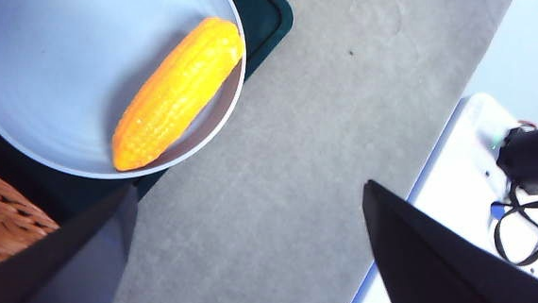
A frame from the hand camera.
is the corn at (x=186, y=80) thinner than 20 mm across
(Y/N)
N
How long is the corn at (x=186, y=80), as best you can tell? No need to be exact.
Looks like 136 mm.
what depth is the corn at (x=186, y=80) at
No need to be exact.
304 mm.
